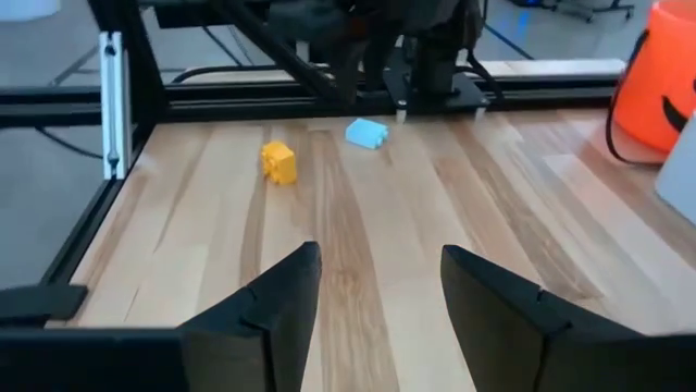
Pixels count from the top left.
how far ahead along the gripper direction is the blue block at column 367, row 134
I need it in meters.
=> 0.308 m
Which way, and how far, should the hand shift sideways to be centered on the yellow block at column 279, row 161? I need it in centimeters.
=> 7.7 cm to the left
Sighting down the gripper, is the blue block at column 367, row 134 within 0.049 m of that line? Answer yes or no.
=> yes
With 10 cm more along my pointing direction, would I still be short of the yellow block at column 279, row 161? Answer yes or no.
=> yes
